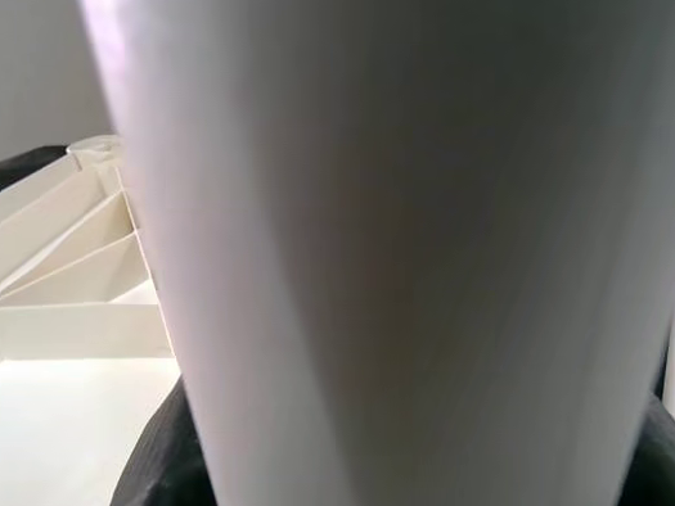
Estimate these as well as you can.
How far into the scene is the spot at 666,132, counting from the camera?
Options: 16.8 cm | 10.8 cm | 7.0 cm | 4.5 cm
4.5 cm
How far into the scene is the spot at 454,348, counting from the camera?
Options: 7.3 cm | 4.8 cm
4.8 cm
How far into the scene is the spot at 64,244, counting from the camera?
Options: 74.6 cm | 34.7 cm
34.7 cm
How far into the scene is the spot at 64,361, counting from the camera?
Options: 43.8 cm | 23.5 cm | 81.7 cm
23.5 cm
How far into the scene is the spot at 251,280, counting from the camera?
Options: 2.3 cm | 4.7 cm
4.7 cm
